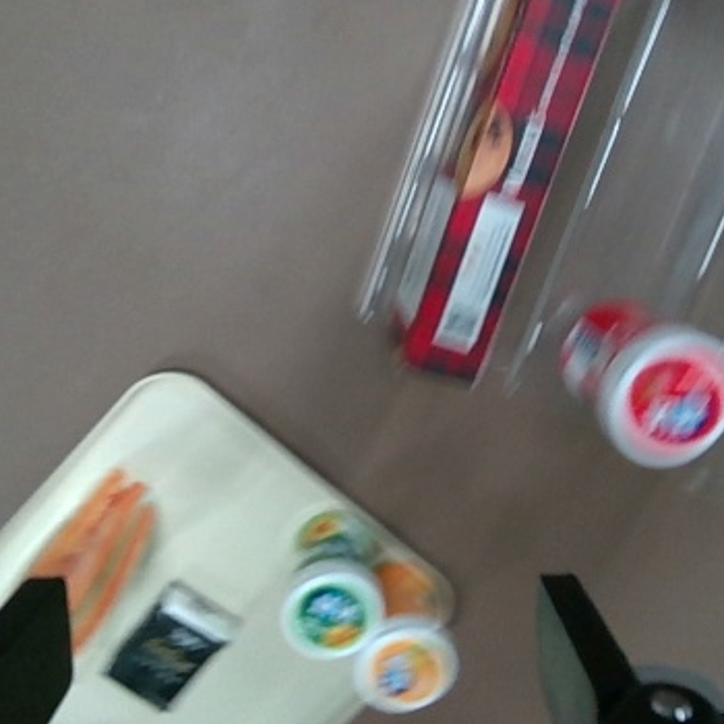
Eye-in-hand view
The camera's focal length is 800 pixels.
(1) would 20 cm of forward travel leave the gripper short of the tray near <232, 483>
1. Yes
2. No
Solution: 1.
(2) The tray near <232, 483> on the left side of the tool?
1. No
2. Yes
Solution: 2.
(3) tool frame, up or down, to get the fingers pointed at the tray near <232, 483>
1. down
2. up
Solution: 1.
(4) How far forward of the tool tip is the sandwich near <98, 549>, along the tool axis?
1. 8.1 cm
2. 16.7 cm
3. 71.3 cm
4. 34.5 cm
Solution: 4.
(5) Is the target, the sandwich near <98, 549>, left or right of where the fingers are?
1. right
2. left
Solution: 2.
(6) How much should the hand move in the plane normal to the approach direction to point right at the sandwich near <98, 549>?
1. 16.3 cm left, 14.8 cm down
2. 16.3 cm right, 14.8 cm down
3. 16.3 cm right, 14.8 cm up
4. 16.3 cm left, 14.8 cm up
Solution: 1.
